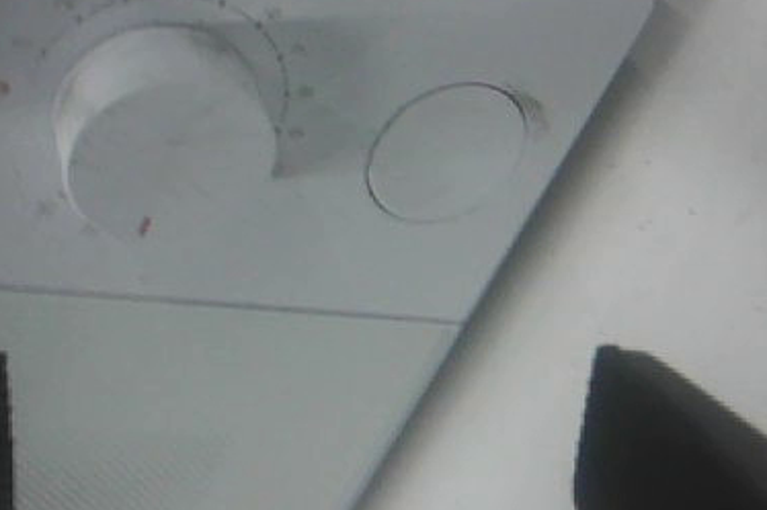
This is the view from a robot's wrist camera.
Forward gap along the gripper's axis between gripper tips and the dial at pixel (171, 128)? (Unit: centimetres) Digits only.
5.7
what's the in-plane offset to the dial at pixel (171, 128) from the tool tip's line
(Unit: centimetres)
1.9 to the left; 1.7 up
